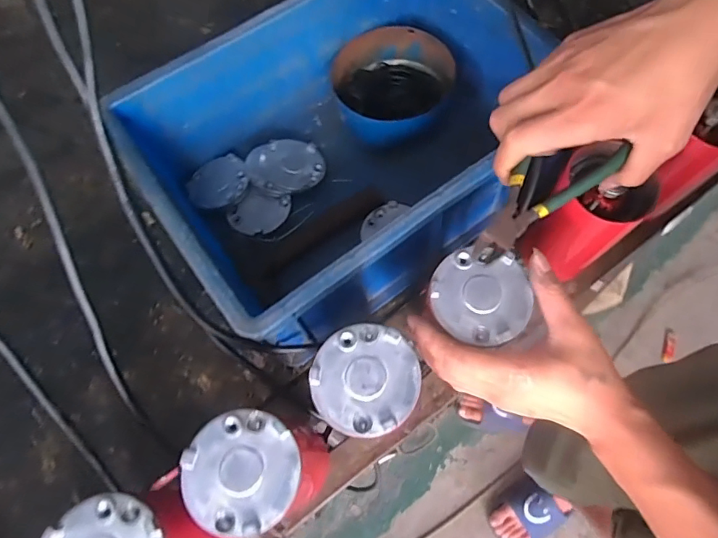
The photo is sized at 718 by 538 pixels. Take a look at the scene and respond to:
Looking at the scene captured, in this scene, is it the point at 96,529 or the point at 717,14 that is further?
the point at 96,529

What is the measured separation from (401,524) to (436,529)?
3.35 inches

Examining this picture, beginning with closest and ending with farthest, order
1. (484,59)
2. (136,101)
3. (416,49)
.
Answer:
(136,101)
(484,59)
(416,49)

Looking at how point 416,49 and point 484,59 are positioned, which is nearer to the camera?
point 484,59

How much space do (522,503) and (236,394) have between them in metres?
0.921

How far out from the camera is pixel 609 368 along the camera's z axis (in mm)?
331

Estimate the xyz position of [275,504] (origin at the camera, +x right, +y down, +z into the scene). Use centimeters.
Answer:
(-5.3, 15.1, 31.7)

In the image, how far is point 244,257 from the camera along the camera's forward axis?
1.801 ft

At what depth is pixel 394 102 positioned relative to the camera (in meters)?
0.613

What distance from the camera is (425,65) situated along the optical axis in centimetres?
63.6

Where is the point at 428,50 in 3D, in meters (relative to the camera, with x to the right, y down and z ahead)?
(0.088, -0.274, 0.609)

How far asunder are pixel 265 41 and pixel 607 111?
381 millimetres

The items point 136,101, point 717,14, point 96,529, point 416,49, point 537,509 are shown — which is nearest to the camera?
point 717,14

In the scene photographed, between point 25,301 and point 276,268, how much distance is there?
0.971ft

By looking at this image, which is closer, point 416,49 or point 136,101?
point 136,101

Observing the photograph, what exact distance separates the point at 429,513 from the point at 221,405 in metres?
0.876

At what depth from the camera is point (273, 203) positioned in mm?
585

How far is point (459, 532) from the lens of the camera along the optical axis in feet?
3.829

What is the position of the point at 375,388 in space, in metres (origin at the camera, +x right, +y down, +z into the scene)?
(0.012, 0.082, 0.335)

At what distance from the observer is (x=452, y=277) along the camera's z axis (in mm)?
358

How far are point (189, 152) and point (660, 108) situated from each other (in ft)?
1.595

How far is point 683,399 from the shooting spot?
0.473 metres

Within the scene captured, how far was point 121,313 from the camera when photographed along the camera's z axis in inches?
22.09
